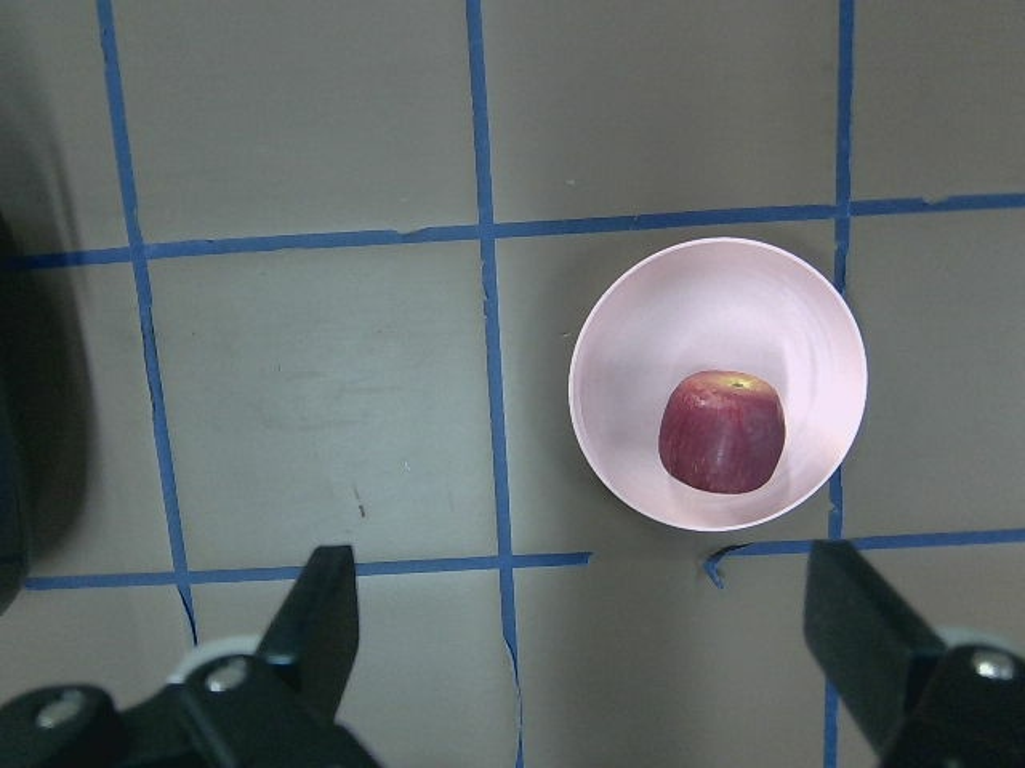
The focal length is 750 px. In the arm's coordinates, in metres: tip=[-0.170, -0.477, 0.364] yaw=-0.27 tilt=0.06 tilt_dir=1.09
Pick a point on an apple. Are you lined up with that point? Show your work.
Apple: at (724, 428)
Going straight down, the gripper lands at: (547, 360)
Error right in the picture: about 0.103 m
Error up in the picture: about -0.033 m
Picture right, in the arm's axes = (cos(yaw), sin(yaw)) = (cos(-0.27), sin(-0.27)) = (0.964, -0.267)
Picture up, in the arm's axes = (-sin(yaw), cos(yaw)) = (0.267, 0.964)
Move = error right * picture right + error up * picture up = 0.103 * (0.964, -0.267) + (-0.033) * (0.267, 0.964) = (0.090, -0.059) m
Goal = tip + move = (-0.170, -0.477) + (0.090, -0.059) = (-0.080, -0.536) m
Distance to move = sqrt(0.090^2 + (-0.059)^2) = 0.108 m
Lined up (within 0.02 m)? 0.108 >= 0.02, so no
